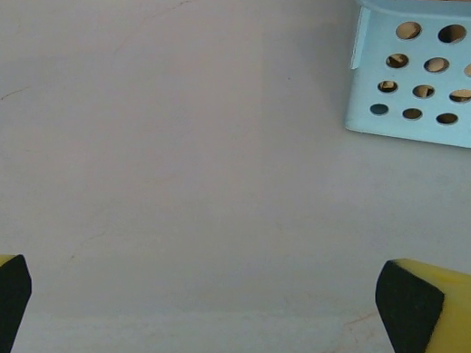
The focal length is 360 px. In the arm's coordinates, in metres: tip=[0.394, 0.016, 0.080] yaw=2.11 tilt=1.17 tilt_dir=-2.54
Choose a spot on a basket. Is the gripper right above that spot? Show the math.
Basket: pixel (417, 84)
Where the gripper would land: (222, 334)
Offset right in the picture ≈ 0.094 m
Offset up in the picture ≈ 0.091 m
Picture right, in the arm's axes = (cos(yaw), sin(yaw)) = (cos(2.11), sin(2.11)) = (-0.513, 0.858)
Picture up, in the arm's axes = (-sin(yaw), cos(yaw)) = (-0.858, -0.513)
Move = offset right × picture right + offset up × picture up = 0.094 × (-0.513, 0.858) + 0.091 × (-0.858, -0.513) = (-0.126, 0.034) m
Target = tip + move = (0.394, 0.016) + (-0.126, 0.034) = (0.268, 0.050) m
Distance to move = √((-0.126)² + 0.034²) = 0.131 m
Lined up (within 0.02 m)? 0.131 ≥ 0.02, so no
